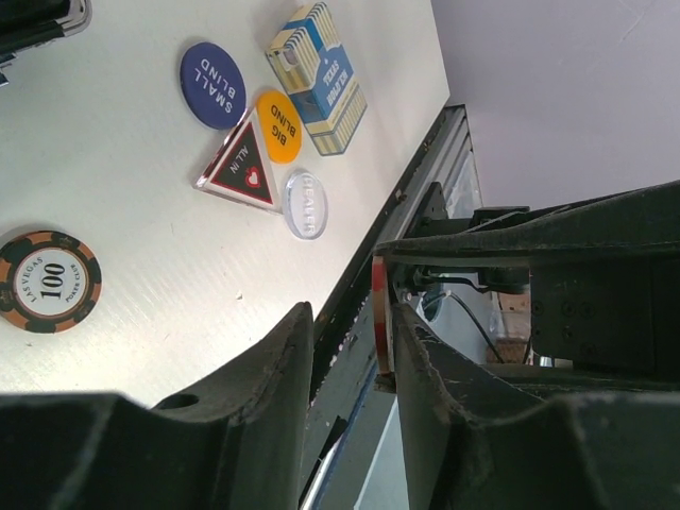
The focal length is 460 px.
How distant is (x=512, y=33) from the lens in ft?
2.09

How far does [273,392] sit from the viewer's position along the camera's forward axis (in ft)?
0.26

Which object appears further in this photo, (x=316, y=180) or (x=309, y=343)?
(x=316, y=180)

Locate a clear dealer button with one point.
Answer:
(305, 202)

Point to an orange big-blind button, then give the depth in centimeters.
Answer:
(278,125), 31.7 centimeters

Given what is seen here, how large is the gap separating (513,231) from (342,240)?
25.8 centimetres

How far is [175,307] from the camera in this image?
0.799 feet

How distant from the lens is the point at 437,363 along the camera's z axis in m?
0.09

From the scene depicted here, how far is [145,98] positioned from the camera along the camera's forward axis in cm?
23.0

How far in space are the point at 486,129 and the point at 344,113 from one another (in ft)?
1.51

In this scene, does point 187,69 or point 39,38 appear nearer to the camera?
point 39,38

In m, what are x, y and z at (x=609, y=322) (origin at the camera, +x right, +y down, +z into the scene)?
(0.098, 0.025, 0.161)

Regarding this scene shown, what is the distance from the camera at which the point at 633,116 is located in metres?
0.64

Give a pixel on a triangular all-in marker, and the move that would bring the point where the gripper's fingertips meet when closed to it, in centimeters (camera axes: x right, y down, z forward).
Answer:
(240, 170), offset (-6.5, -7.0, 13.4)

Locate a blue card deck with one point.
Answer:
(319, 62)

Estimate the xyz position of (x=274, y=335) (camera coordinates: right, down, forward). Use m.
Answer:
(-0.016, 0.020, 0.113)

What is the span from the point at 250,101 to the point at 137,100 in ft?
0.28

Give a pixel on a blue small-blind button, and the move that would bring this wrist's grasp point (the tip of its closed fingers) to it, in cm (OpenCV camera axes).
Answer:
(213, 70), offset (-7.7, -12.4, 11.6)

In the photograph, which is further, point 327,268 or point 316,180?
point 327,268

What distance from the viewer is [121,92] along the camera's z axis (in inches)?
8.62

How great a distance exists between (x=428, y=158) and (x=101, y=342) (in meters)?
0.47

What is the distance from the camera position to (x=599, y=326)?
16.4 cm
